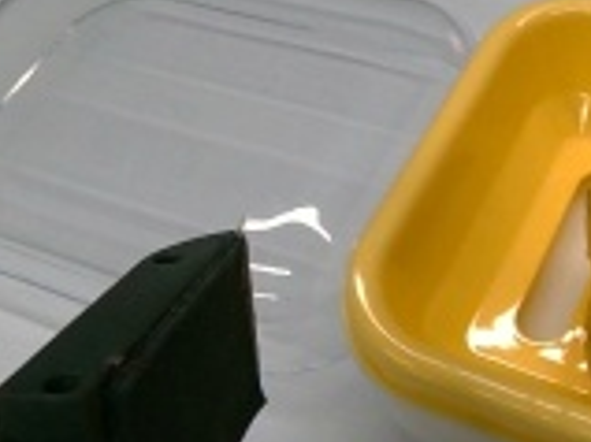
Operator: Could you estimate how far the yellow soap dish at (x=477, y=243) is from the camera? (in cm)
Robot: Roughly 15.8 centimeters
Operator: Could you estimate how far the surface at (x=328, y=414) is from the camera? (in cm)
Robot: Roughly 16.4 centimeters
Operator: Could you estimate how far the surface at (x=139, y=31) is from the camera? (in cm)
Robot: Roughly 24.8 centimeters
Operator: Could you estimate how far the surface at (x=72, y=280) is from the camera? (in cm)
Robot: Roughly 20.3 centimeters
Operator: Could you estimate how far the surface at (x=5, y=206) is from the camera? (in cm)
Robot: Roughly 22.3 centimeters
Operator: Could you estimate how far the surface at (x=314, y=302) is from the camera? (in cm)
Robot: Roughly 17.9 centimeters
